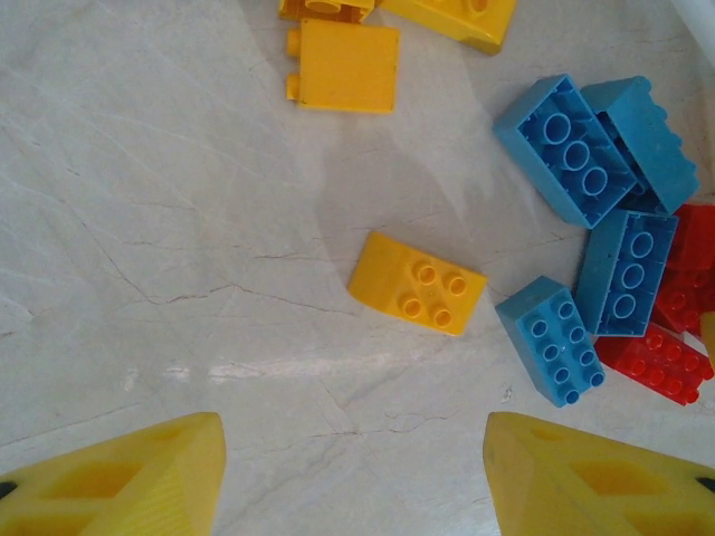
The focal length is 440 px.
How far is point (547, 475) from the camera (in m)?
0.065
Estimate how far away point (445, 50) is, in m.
0.190
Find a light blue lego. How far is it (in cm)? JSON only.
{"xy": [540, 317], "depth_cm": 21.2}
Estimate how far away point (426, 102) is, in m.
0.194
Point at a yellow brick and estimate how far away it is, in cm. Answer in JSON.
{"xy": [349, 60], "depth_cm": 16.8}
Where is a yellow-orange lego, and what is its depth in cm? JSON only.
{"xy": [416, 287], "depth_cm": 19.5}
